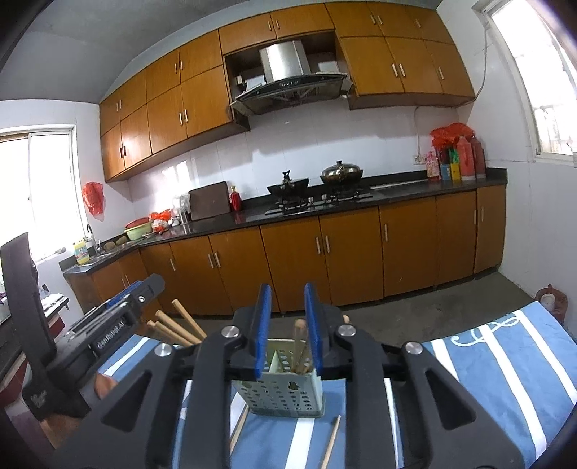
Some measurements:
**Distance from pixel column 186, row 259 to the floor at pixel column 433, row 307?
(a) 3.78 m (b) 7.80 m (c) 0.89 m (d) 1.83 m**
d

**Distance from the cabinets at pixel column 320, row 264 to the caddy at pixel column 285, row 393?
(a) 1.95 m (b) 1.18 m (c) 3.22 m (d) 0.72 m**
b

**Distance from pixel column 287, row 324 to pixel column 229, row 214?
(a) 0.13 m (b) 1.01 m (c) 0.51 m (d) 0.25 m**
b

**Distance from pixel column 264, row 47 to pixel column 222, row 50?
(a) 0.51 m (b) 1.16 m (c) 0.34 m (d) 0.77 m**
c

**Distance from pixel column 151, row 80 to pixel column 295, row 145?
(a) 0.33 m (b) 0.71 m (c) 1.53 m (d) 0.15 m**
c

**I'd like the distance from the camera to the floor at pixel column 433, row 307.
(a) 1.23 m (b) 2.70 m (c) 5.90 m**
a

